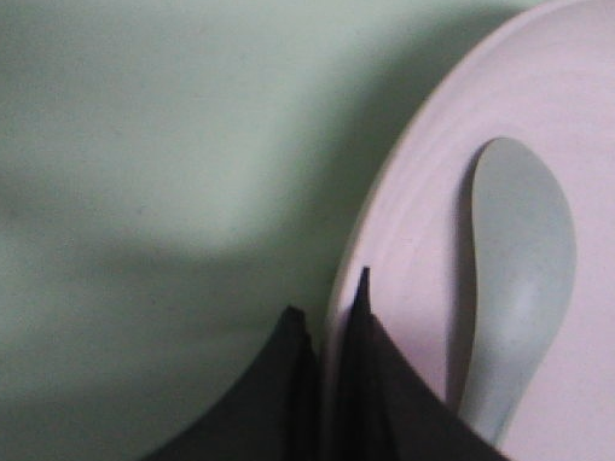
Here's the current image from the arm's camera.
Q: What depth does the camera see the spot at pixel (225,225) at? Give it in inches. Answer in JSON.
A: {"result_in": 5.5}
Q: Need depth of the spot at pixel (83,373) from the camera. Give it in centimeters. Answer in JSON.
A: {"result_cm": 12.1}
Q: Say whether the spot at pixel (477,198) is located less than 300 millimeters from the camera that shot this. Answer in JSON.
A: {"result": true}
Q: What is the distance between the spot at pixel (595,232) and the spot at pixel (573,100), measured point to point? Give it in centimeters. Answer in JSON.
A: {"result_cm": 4.5}
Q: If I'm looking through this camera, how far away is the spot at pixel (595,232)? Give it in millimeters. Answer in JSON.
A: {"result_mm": 194}
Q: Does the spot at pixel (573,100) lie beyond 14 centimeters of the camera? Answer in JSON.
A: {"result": true}
